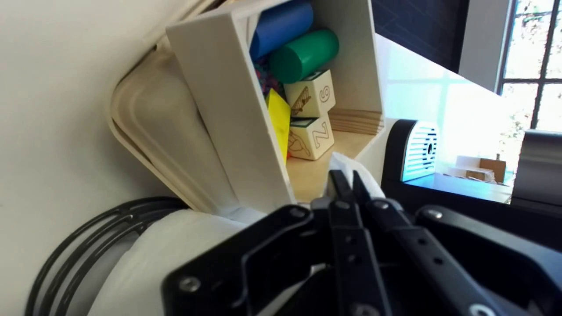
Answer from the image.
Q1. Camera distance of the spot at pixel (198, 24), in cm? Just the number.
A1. 16.8

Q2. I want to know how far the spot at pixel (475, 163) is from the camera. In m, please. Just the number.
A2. 1.327

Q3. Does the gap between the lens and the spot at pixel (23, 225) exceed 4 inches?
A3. Yes.

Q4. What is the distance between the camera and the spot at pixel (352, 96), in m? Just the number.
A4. 0.292

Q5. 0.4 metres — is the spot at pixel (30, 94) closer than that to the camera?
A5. Yes.

